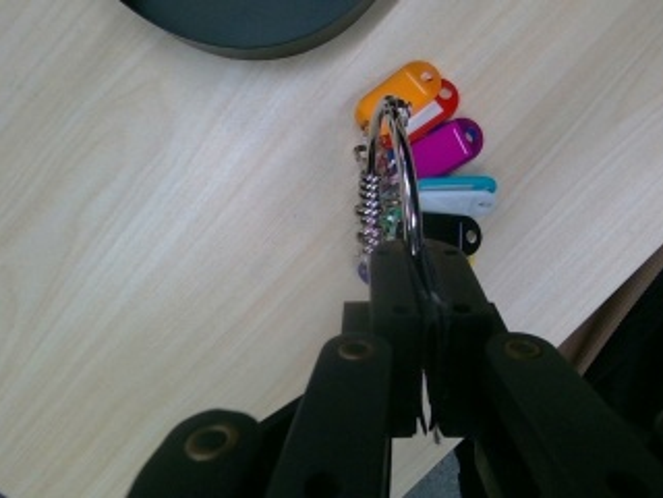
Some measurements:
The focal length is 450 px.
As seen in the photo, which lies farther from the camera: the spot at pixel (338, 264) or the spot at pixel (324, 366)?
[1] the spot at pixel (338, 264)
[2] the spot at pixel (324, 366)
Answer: 1
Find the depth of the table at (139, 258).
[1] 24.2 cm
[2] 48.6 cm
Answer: 1
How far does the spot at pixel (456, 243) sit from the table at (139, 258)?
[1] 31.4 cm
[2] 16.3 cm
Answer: 2
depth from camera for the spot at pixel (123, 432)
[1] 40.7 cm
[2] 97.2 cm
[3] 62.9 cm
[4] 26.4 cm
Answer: 4
